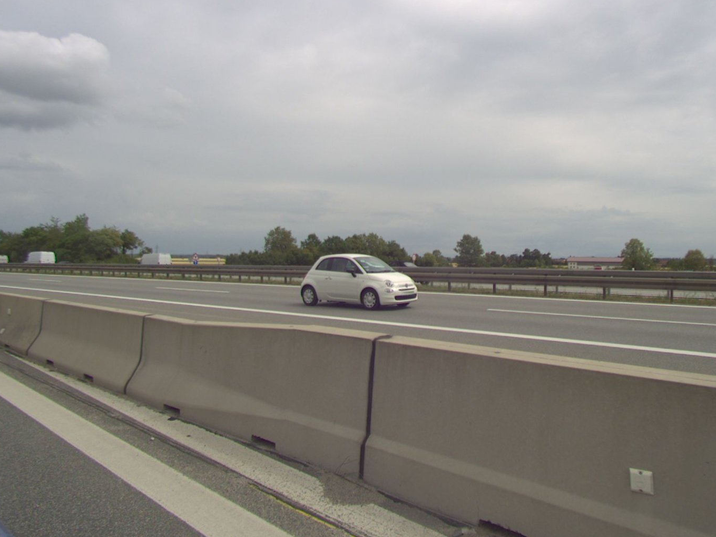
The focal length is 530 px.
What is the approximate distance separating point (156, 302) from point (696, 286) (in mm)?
17041

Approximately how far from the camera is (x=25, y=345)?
839cm

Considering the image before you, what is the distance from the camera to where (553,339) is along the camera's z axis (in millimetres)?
8842

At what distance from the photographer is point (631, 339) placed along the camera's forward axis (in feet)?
28.2

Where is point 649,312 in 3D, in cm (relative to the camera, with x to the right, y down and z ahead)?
(731, 108, 1274)

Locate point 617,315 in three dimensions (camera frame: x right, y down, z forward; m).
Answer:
(6.20, 1.09, 12.25)

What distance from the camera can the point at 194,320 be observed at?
1276 cm

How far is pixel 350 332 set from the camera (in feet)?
33.5

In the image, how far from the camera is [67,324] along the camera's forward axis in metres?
7.47

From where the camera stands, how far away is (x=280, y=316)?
1318 centimetres

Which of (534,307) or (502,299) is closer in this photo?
(534,307)

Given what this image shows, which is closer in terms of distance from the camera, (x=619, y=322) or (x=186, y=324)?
(x=619, y=322)

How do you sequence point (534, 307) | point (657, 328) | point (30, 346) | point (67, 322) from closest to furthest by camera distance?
point (67, 322)
point (30, 346)
point (657, 328)
point (534, 307)

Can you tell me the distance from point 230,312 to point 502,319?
7.33 m

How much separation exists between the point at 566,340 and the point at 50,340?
7.96 m

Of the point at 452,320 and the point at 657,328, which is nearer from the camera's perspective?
the point at 657,328

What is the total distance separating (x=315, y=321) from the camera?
1218cm

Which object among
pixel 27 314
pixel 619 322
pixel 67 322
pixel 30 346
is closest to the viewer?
pixel 67 322

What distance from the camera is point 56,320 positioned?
7.83 metres

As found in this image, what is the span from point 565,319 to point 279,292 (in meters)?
8.42

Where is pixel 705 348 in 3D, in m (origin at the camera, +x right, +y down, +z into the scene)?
(5.38, 1.20, 7.85)

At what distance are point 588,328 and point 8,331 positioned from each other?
34.8ft

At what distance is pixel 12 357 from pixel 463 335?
722cm
